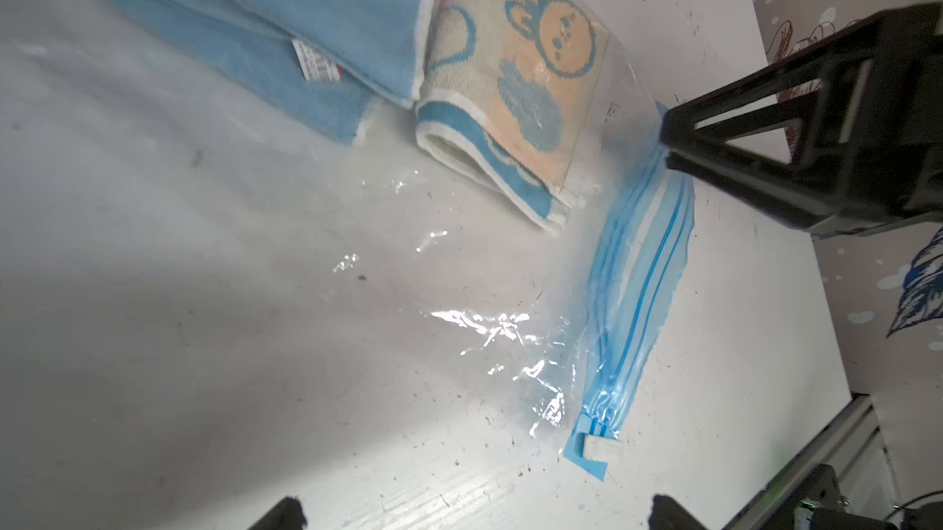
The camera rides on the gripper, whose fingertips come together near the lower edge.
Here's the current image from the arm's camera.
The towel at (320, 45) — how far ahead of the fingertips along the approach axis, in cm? The towel at (320, 45): 12.2 centimeters.
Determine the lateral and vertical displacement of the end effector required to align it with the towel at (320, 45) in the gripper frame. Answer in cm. Move the gripper 6.4 centimeters to the left and 10.9 centimeters up.
